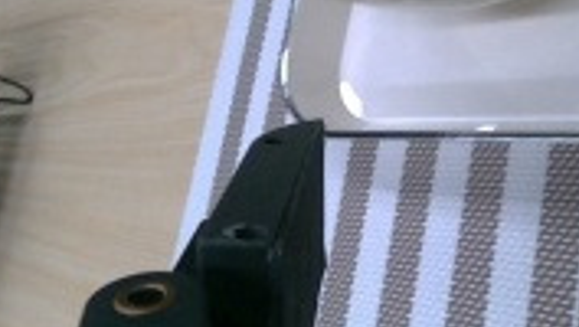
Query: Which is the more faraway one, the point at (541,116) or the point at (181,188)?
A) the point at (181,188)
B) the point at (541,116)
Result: A) the point at (181,188)
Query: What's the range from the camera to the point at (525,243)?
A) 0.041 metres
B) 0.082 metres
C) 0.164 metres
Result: C) 0.164 metres
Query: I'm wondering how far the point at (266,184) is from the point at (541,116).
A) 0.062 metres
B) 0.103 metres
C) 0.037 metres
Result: B) 0.103 metres
